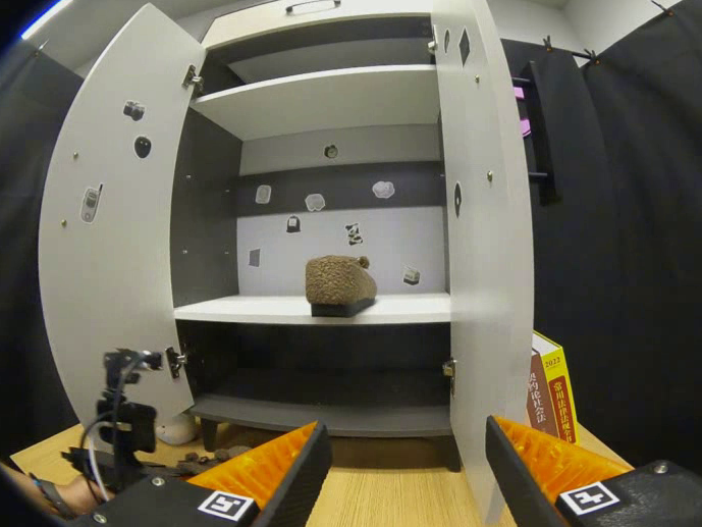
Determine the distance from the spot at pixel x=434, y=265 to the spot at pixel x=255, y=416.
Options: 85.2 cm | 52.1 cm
52.1 cm
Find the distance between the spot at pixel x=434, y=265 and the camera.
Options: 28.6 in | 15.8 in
28.6 in
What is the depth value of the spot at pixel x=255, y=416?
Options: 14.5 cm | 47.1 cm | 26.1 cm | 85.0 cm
47.1 cm
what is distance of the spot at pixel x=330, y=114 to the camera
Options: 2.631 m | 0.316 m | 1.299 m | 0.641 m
0.641 m
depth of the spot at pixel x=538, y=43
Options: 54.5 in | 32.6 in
32.6 in
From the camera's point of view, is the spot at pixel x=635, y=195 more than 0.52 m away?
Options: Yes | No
Yes
